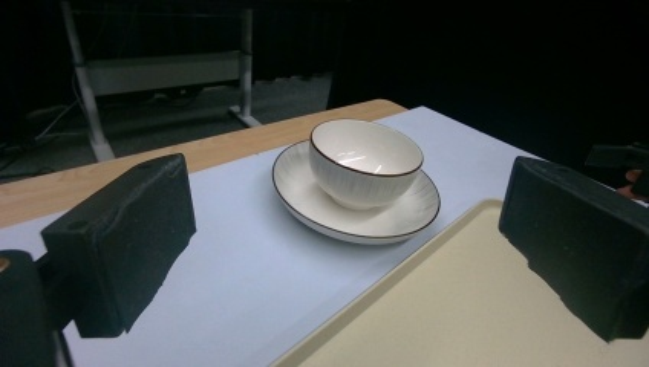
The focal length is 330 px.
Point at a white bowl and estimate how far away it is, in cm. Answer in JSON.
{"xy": [366, 159], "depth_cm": 38.9}
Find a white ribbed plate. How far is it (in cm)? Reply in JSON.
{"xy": [381, 225], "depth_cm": 34.3}
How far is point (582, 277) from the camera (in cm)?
7.0
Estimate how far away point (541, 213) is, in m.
0.079
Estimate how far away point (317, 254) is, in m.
0.305
